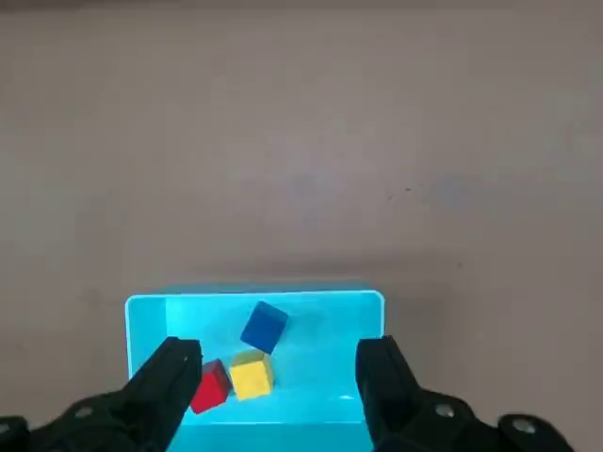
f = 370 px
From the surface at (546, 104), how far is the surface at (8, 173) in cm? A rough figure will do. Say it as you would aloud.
eighty centimetres
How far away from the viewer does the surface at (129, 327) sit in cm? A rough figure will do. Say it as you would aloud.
forty-five centimetres
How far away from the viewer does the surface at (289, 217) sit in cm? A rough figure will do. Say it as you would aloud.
fifty-four centimetres
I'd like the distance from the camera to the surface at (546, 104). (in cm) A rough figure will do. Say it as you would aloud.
fifty-two centimetres
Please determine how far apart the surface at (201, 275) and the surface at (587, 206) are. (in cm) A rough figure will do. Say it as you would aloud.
fifty-eight centimetres
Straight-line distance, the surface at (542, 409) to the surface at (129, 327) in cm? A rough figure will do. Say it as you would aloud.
sixty-one centimetres
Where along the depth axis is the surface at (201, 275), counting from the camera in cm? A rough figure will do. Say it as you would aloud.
fifty-five centimetres
